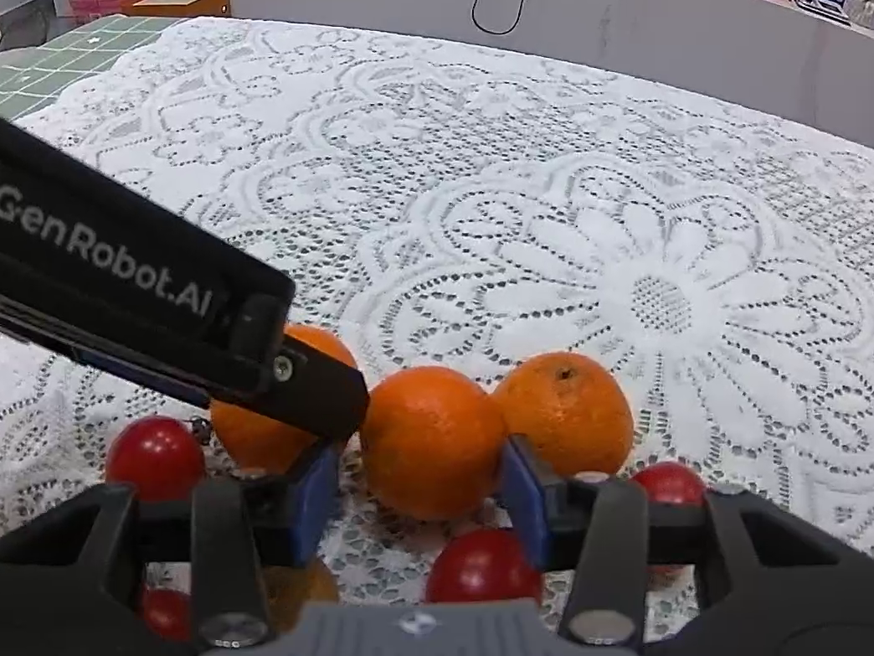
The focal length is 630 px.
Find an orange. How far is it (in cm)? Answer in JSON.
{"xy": [430, 432], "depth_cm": 15.3}
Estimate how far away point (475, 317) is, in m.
0.250
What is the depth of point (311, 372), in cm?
13.5
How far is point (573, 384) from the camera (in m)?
0.177
